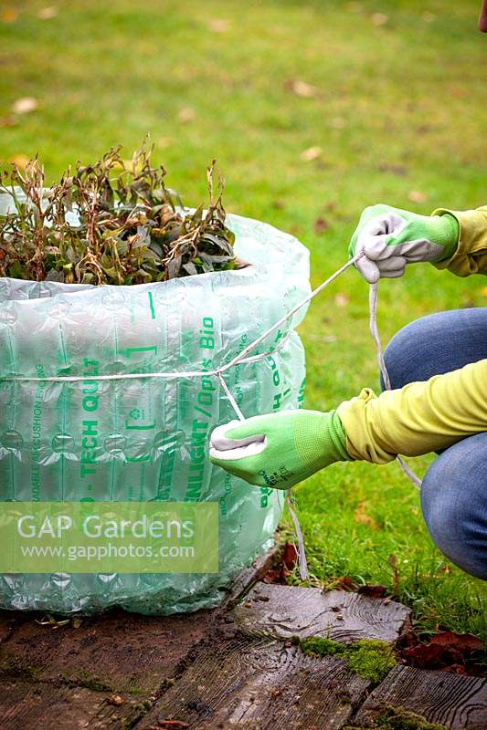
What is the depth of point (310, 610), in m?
3.327
